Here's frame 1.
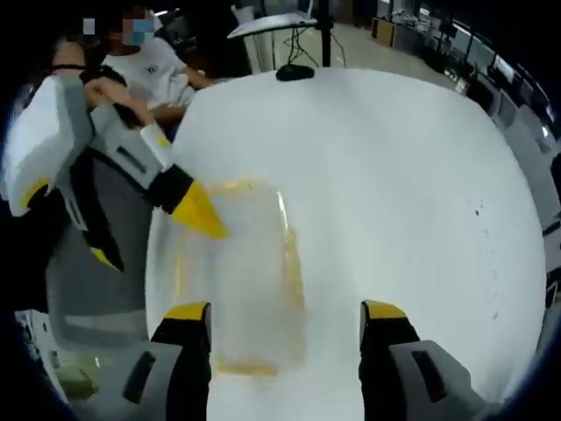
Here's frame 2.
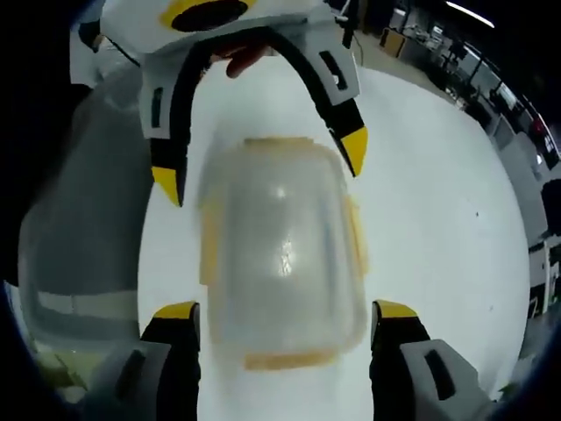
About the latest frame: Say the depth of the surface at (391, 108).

About 12 inches.

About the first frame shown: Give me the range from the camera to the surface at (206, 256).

About 9 inches.

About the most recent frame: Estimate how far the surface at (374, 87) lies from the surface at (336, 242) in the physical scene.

About 16 inches.

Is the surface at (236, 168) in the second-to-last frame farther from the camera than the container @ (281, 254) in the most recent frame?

Yes.

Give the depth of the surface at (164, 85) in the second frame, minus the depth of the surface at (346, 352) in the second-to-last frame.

-4 inches.

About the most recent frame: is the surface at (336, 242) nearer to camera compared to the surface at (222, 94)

Yes.

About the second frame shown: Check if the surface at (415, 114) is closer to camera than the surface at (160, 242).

No.

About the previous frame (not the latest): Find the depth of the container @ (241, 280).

About 8 inches.

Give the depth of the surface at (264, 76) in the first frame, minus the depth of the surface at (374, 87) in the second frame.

3 inches.

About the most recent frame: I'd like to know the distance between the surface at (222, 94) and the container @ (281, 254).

About 13 inches.

